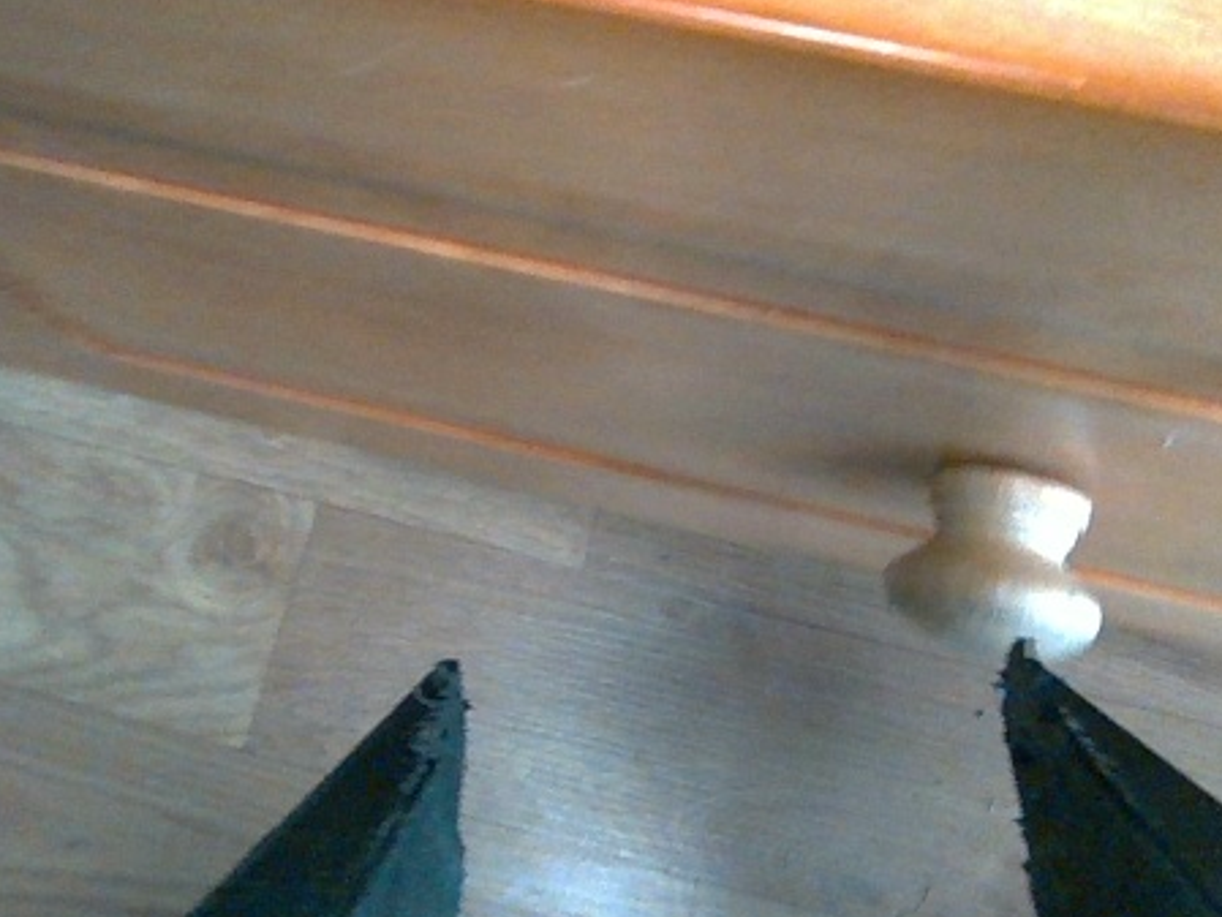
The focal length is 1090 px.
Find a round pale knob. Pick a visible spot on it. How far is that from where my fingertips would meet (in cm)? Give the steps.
Where the fingertips would meet: at (716, 689), depth ≈ 10.0 cm
Round pale knob: at (1000, 564), depth ≈ 11.7 cm
Forward = object depth − fingertip depth = 11.7 − 10.0 = 1.7 cm
Right of the fingertips ≈ 3.2 cm
Down from the fingertips ≈ -1.0 cm
Straight-line distance = √(forward² + right² + down²) = √(1.7² + 3.2² + (-1.0)²) = 3.8 cm
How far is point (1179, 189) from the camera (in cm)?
7.2
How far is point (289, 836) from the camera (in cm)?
7.4
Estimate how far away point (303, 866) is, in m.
0.07
